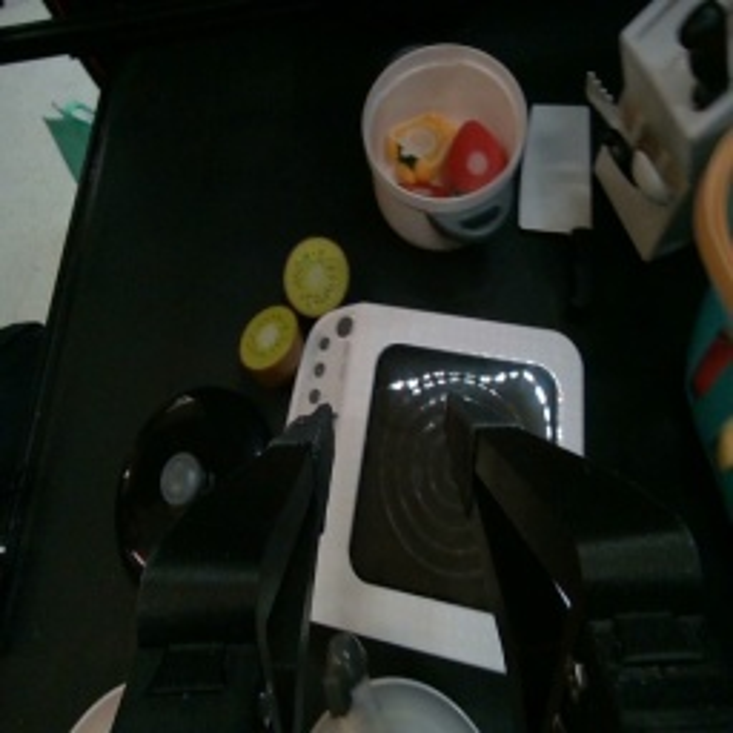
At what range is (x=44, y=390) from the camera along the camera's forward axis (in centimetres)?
33.3

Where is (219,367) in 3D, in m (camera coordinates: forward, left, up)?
(0.326, 0.109, -0.002)

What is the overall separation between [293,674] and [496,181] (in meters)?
0.267

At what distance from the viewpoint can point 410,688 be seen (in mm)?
235

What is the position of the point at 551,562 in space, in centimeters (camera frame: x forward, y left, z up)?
(8.0, -3.2, -2.6)

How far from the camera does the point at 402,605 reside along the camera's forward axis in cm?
24.6

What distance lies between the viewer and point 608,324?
0.312 metres

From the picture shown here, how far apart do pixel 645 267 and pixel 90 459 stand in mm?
410

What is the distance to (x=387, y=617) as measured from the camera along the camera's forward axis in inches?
9.62

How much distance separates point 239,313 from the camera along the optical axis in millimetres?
340

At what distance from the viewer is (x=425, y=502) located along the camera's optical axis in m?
0.271

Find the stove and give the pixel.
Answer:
[445,473]

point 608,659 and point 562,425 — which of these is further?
point 562,425

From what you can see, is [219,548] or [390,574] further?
[390,574]

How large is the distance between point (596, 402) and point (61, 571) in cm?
35.8

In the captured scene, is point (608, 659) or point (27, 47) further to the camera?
point (27, 47)

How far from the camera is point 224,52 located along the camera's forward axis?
454 millimetres

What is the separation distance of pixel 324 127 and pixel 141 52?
222 millimetres

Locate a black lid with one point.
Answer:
(187, 473)
